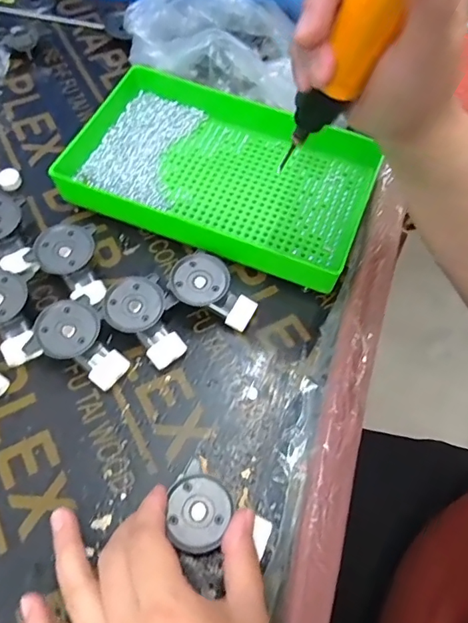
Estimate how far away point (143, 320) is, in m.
0.346
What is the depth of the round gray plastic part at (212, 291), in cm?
37.4
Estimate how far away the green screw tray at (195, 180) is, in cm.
42.5
